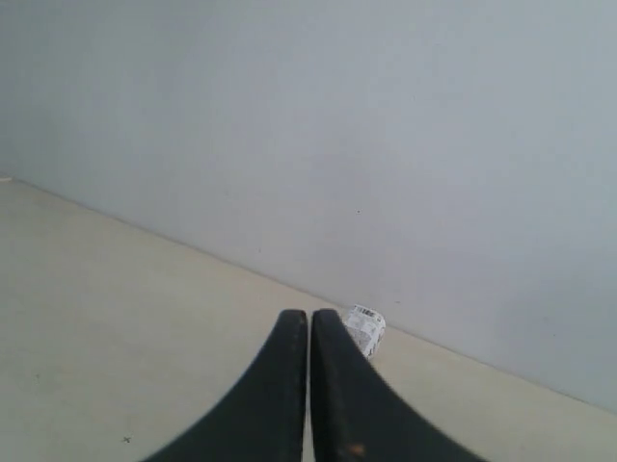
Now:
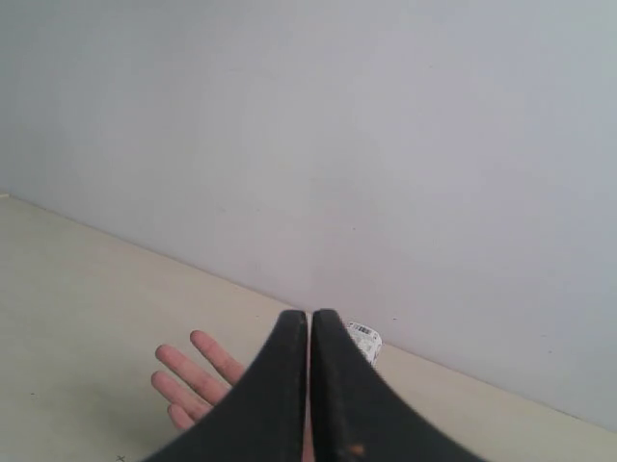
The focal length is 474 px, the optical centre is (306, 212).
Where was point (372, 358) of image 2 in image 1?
[376, 341]
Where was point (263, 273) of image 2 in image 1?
[266, 257]
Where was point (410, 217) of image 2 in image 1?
[414, 200]
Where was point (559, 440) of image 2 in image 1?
[562, 421]
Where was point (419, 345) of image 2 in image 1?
[423, 327]
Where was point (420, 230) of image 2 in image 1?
[424, 213]
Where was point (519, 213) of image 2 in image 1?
[524, 195]
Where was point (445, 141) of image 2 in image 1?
[450, 123]
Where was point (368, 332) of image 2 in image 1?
[372, 315]
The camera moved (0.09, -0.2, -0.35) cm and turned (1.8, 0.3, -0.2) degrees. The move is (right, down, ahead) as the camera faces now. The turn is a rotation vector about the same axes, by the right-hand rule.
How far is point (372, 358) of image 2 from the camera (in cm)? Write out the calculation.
Same point in image 1: (376, 341)
Lens distortion: small
Corrected for the turn = (376, 341) rotated by (-1.8, -0.3, 0.2) degrees = (374, 357)
Disparity in x = 374 − 372 = 2 px, too small to triangulate
Estimated depth ≈ 61.1 cm
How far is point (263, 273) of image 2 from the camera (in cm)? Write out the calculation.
Same point in image 1: (266, 257)
Lens distortion: small
Corrected for the turn = (266, 257) rotated by (-1.8, -0.3, 0.2) degrees = (263, 272)
Disparity in y = 272 − 273 = -1 px, too small to triangulate
Estimated depth ≈ 80.9 cm
